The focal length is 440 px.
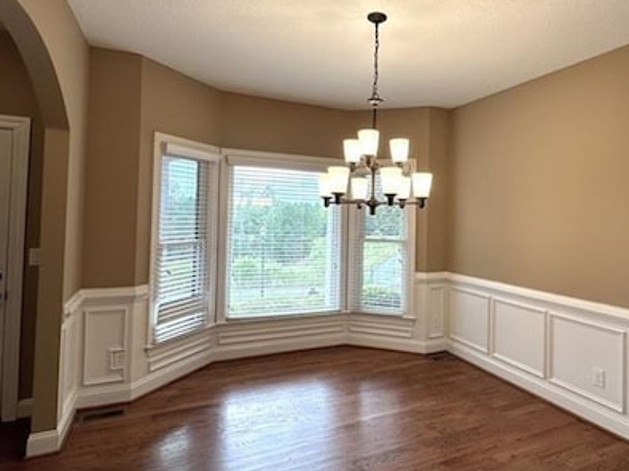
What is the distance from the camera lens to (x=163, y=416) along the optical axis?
3.50 metres

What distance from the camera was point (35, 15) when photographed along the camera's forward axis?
2.28m

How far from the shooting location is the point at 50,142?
9.76ft

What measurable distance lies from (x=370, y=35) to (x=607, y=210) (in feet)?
6.92

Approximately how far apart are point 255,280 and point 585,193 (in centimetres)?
322

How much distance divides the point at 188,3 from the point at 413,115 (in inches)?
107

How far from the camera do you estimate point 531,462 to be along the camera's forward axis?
2.63 m

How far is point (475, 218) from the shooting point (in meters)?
4.35

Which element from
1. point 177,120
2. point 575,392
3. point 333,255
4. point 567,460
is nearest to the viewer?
point 567,460

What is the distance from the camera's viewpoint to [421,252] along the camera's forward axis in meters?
4.74

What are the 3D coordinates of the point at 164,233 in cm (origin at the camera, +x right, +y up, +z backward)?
(-125, 4, -408)

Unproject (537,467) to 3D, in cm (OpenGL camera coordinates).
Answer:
(135, -139, -258)

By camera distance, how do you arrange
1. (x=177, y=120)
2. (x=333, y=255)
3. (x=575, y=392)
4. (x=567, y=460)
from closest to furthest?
(x=567, y=460) → (x=575, y=392) → (x=177, y=120) → (x=333, y=255)

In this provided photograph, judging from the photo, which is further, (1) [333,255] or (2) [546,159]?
(1) [333,255]

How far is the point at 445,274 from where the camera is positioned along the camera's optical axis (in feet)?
15.6

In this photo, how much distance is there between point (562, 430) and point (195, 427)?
2.57m

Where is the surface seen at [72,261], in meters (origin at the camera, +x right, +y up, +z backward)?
(-1.60, -0.16, -3.30)

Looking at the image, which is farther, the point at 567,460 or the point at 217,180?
the point at 217,180

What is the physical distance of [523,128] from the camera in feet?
12.1

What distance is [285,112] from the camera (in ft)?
15.7

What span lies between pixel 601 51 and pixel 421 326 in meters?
3.12

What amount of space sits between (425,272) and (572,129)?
2.13 m
